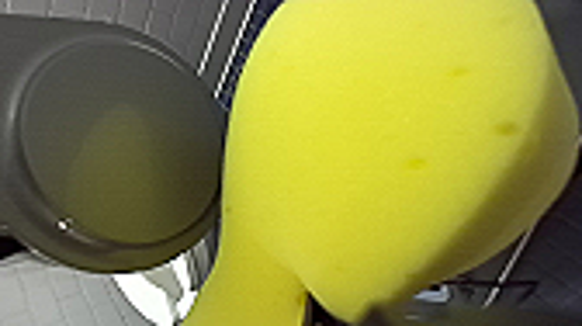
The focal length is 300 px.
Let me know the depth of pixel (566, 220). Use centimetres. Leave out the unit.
40.1
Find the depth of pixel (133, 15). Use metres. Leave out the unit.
1.036
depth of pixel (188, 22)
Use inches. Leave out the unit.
46.4
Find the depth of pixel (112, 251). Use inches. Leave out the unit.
5.7
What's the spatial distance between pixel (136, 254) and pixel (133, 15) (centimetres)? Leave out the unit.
113.9
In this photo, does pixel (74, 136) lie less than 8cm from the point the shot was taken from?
no
